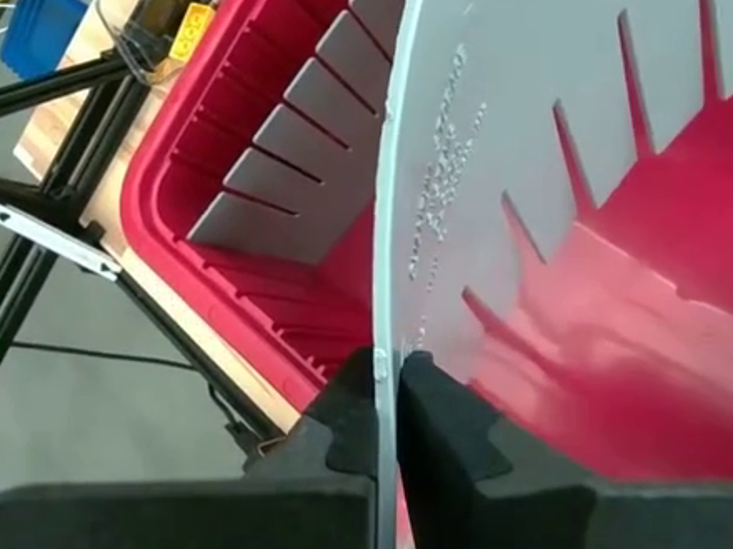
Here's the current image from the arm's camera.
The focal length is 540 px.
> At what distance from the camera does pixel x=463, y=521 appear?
0.062m
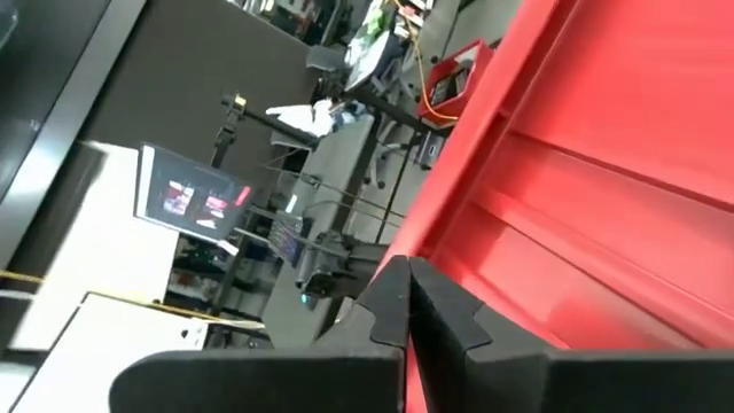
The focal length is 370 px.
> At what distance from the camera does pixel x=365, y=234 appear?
3.136m
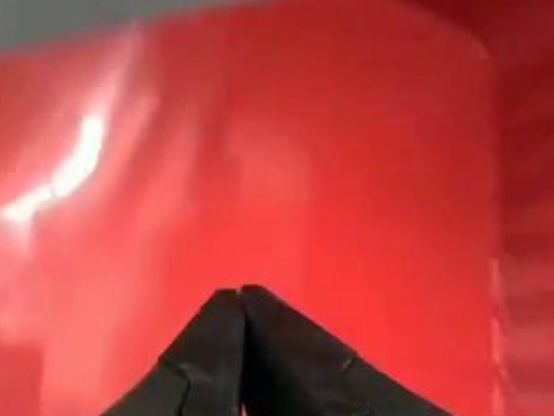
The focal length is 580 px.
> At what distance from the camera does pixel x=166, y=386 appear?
0.065m
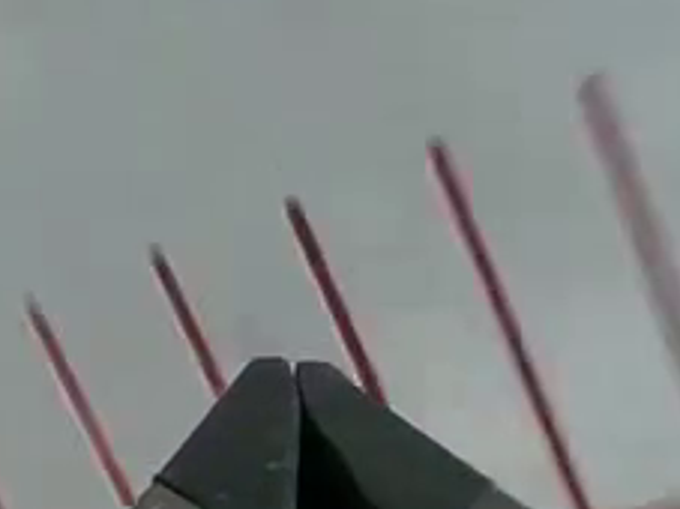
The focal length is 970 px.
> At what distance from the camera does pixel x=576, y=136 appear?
0.211m
